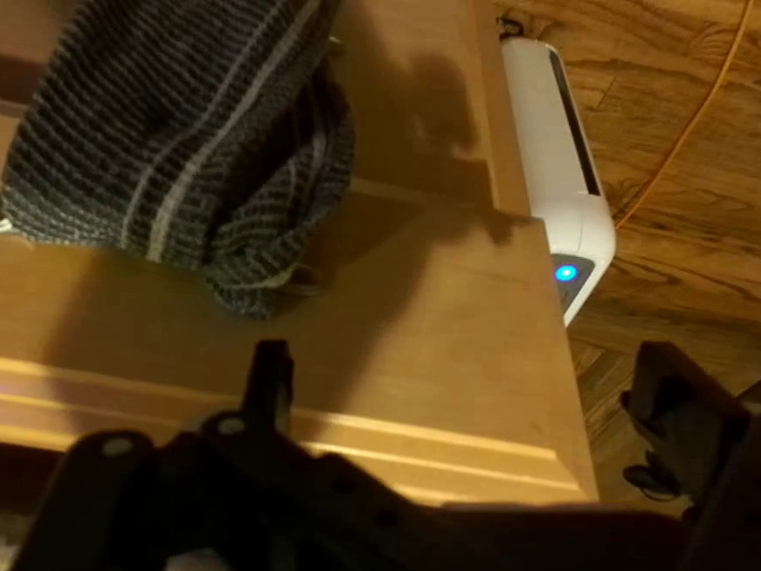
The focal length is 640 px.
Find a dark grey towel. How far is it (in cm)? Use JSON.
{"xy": [176, 129], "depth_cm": 20.6}
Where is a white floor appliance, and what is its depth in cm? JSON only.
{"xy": [560, 148], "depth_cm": 73.3}
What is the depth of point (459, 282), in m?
0.25
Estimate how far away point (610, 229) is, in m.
0.68
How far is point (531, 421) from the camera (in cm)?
21.4
